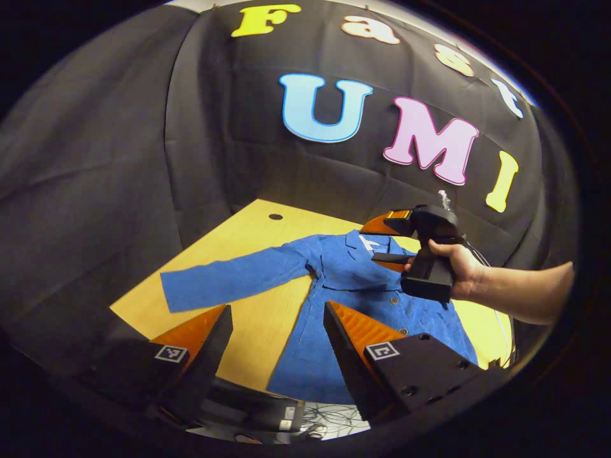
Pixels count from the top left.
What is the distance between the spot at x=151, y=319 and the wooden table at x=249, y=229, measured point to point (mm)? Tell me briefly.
From the spot at x=151, y=319 to the wooden table at x=249, y=229 it is 386 millimetres.
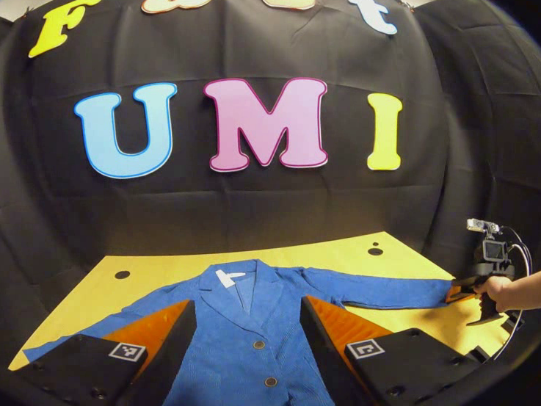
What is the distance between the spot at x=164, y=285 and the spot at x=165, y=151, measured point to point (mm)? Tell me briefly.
From the spot at x=164, y=285 to the spot at x=165, y=151 it is 413 millimetres.
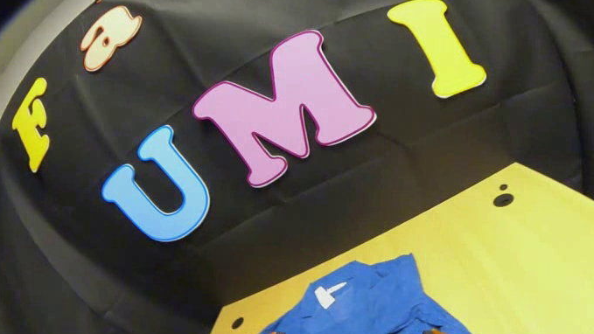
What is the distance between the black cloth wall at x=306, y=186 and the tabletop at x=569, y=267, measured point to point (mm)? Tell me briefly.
From the black cloth wall at x=306, y=186 to the tabletop at x=569, y=267 it is 618 millimetres.
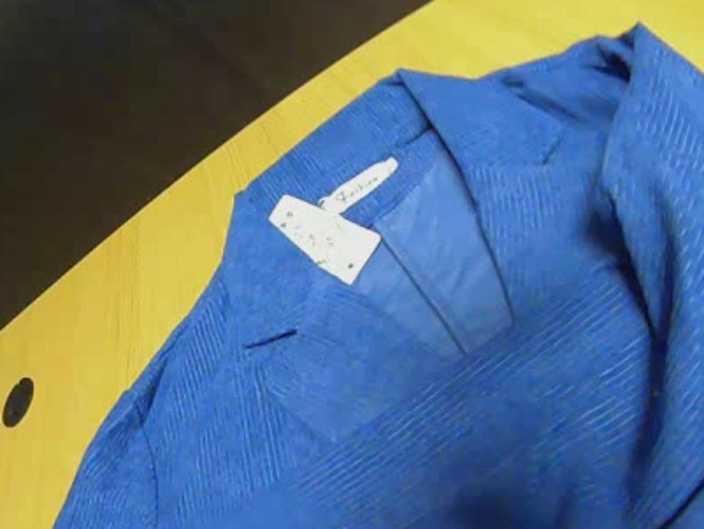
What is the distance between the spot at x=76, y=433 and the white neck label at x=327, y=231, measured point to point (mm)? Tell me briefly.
From the spot at x=76, y=433 to the white neck label at x=327, y=231 it is 252 millimetres.
